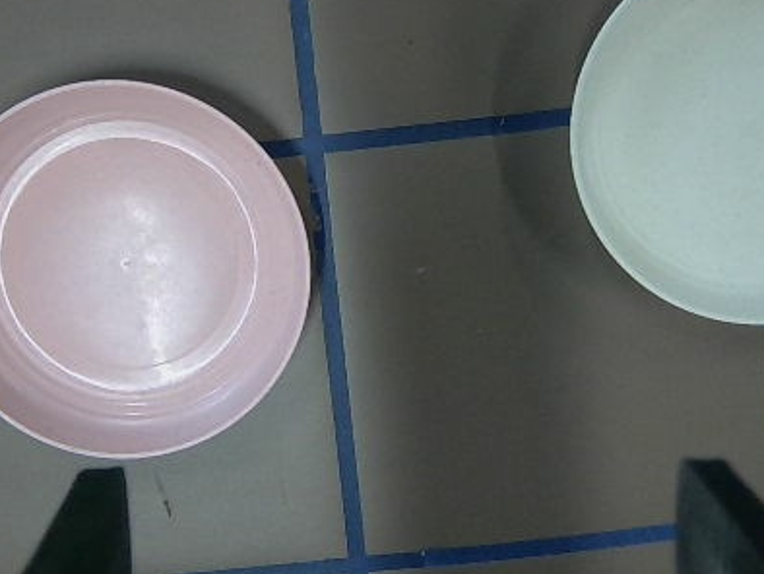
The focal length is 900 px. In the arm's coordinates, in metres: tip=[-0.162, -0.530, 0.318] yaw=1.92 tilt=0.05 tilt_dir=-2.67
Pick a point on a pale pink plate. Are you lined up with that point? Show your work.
Pale pink plate: pixel (117, 249)
Spot straight below the gripper: (358, 226)
Error right in the picture ≈ -0.132 m
Error up in the picture ≈ -0.011 m
Picture right, in the arm's axes = (cos(yaw), sin(yaw)) = (cos(1.92), sin(1.92)) = (-0.342, 0.940)
Picture up, in the arm's axes = (-sin(yaw), cos(yaw)) = (-0.940, -0.342)
Move = error right · picture right + error up · picture up = -0.132 · (-0.342, 0.940) + (-0.011) · (-0.940, -0.342) = (0.055, -0.120) m
New position = tip + move = (-0.162, -0.530) + (0.055, -0.120) = (-0.107, -0.650) m
Length of the move = √(0.055² + (-0.120)²) = 0.132 m
Lined up (within 0.02 m)? 0.132 ≥ 0.02, so no
